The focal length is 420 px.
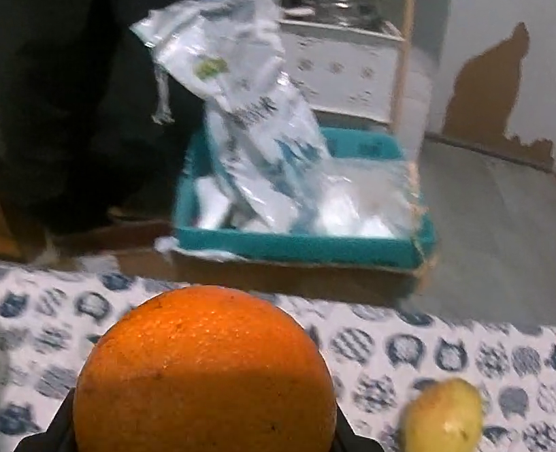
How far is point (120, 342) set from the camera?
80mm

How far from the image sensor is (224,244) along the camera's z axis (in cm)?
52.9

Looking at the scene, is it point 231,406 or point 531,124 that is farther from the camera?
point 531,124

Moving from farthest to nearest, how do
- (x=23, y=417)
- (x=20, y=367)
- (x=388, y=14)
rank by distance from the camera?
(x=388, y=14) → (x=20, y=367) → (x=23, y=417)

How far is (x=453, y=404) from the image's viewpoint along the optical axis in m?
0.289

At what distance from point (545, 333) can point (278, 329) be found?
44.2 centimetres

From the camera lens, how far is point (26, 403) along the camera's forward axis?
28.4cm

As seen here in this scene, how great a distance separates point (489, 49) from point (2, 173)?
5.229 feet

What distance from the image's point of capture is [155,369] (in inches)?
2.95

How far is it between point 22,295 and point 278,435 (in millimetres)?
414

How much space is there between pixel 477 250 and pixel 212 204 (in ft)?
2.842

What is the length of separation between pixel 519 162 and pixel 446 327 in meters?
1.574

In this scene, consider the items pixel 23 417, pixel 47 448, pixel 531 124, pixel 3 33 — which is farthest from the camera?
pixel 531 124

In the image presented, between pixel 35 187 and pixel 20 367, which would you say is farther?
pixel 35 187

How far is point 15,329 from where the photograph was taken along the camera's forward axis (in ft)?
1.154

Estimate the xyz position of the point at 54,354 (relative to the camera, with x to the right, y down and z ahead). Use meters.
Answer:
(-0.198, 0.112, 0.322)

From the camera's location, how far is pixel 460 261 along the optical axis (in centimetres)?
109.5

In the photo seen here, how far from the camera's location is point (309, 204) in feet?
1.896

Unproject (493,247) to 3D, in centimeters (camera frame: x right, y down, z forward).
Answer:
(65.6, 4.0, 115.8)

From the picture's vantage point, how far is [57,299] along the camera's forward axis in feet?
1.218

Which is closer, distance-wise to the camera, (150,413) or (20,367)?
(150,413)

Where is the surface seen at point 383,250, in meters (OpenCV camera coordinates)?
(0.139, 0.029, 0.541)

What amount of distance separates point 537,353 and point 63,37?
0.694 meters
